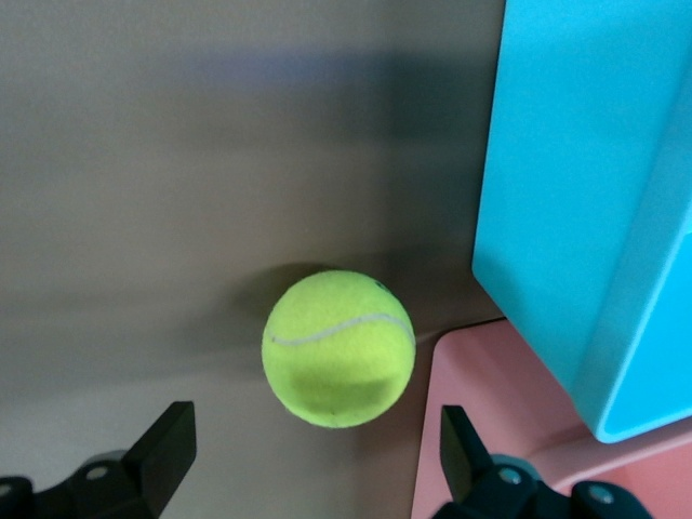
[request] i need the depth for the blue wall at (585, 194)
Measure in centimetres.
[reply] 13.0cm.
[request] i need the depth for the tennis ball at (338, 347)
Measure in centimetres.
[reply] 15.8cm.
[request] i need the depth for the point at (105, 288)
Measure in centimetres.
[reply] 16.2cm.
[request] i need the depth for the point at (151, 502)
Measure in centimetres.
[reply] 11.6cm.
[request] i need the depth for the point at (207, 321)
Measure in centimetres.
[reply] 18.3cm.
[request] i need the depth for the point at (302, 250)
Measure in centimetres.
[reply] 18.1cm.
